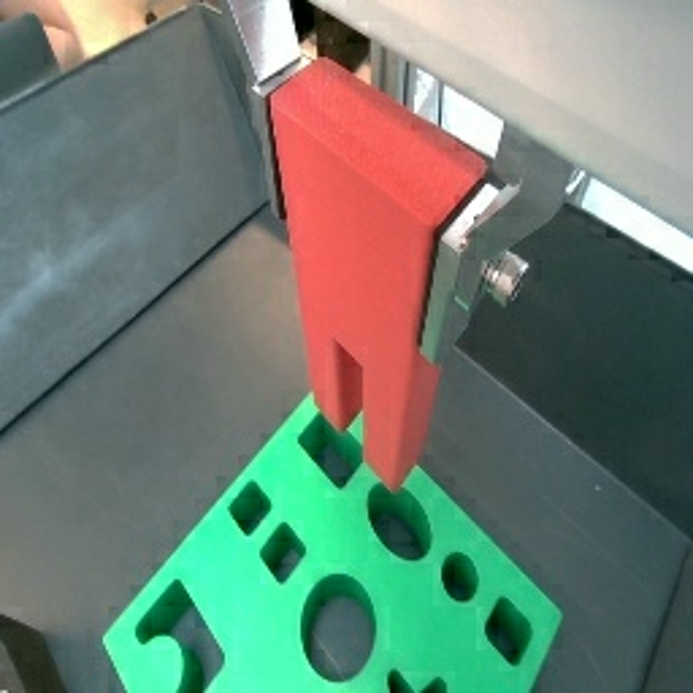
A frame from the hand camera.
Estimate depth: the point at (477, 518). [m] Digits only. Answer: 0.372
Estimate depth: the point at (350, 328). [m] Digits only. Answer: 0.160
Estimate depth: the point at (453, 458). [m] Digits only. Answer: 0.399
